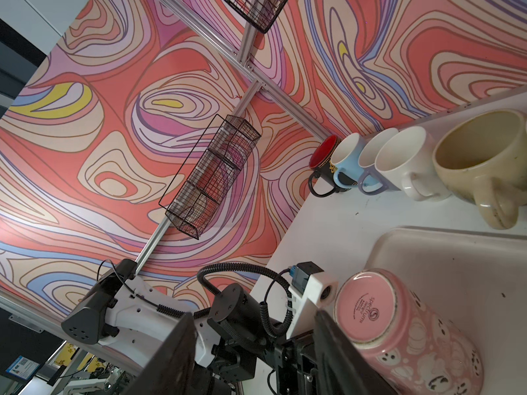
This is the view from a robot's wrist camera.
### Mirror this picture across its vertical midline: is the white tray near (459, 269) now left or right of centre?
Left

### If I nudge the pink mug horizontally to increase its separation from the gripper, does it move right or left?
Right

